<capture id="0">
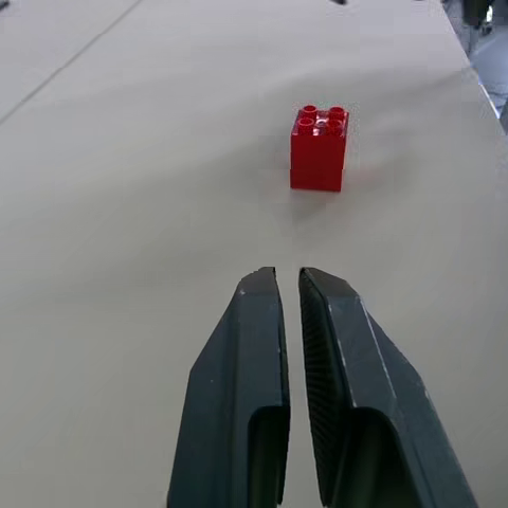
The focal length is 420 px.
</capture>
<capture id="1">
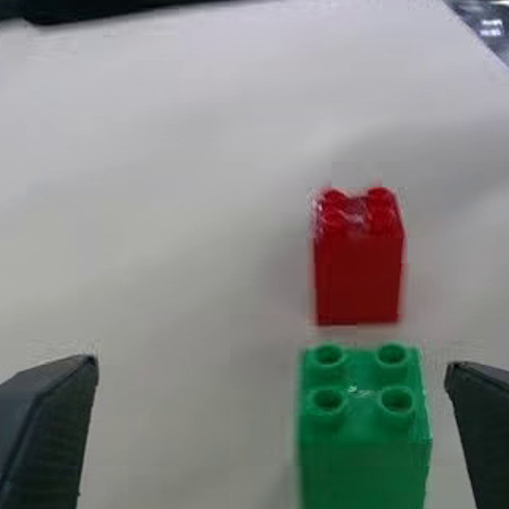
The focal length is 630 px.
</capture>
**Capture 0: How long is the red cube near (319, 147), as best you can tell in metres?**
0.050m

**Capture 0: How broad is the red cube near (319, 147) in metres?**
0.033m

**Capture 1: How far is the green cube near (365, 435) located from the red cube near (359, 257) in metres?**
0.093m

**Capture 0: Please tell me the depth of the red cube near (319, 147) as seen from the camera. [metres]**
0.244m

